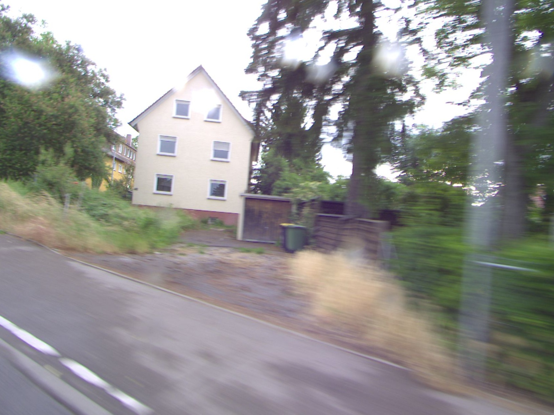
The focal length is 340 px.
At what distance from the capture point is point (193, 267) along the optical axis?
28.1 ft

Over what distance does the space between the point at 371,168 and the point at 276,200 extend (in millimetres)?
9858

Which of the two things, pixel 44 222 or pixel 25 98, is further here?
pixel 25 98

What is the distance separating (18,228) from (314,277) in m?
7.79

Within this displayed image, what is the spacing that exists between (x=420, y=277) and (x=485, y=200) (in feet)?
4.30

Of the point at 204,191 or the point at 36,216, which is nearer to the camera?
the point at 36,216

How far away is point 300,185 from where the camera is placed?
1896 cm

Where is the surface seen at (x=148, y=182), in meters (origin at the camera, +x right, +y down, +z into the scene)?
(-9.21, -1.74, 24.41)

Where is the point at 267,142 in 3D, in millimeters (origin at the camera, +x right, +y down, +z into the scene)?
(-819, -5191, 28421)

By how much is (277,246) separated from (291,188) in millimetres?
4309

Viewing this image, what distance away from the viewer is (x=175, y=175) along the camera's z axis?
24.6m

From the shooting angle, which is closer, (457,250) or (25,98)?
(457,250)

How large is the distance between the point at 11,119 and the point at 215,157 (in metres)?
14.3

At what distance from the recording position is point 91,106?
19.0 metres

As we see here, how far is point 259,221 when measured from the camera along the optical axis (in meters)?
17.2

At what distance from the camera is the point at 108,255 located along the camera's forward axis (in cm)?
825

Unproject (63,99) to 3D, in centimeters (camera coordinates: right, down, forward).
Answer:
(-1116, -543, 1793)

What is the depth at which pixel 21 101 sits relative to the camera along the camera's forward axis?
49.2 feet

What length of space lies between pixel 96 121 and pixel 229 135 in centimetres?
921

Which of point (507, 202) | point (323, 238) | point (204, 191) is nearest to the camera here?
point (507, 202)

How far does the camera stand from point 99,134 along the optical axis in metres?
20.8

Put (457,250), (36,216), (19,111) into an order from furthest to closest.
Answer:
(19,111), (36,216), (457,250)

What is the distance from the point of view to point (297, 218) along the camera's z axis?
51.1 ft
